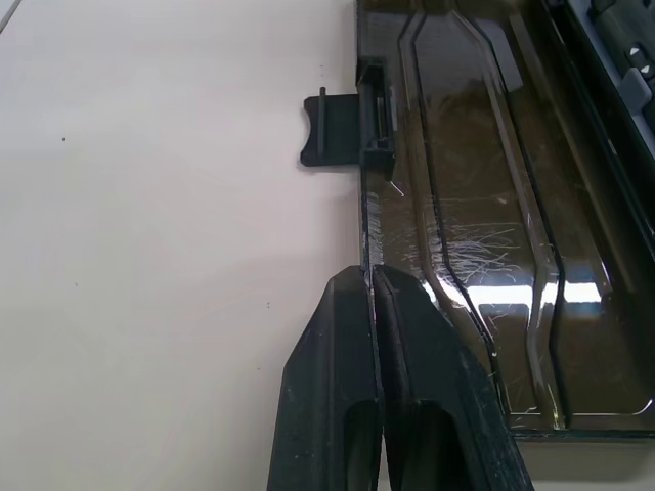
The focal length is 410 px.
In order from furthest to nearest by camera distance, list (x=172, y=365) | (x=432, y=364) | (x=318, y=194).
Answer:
(x=318, y=194)
(x=172, y=365)
(x=432, y=364)

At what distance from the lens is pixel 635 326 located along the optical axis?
0.335 feet

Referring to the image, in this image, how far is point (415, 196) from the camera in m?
0.123

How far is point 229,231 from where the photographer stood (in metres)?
0.127

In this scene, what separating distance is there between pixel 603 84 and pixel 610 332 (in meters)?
0.092

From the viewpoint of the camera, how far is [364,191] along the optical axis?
0.122m

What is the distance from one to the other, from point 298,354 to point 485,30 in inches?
6.63

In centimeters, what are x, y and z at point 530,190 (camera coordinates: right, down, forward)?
(6.3, -1.8, 12.5)

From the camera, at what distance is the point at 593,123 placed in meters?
0.140

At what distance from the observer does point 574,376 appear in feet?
0.313

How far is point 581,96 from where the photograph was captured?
148 mm

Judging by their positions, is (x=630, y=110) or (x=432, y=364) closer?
(x=432, y=364)

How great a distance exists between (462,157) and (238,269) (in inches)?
3.14

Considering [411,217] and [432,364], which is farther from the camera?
[411,217]

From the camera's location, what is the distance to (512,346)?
0.100 meters

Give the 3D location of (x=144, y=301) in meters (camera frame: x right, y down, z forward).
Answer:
(-0.052, 0.015, 0.115)

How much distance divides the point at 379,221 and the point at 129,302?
7.5cm

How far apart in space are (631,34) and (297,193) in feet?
0.433

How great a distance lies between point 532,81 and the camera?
0.507 ft

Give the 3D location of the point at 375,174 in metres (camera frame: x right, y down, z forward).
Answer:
(0.015, -0.023, 0.126)

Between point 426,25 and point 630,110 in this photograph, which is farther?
point 426,25

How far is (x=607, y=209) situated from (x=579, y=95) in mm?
53

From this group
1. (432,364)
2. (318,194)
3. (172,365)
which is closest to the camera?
(432,364)
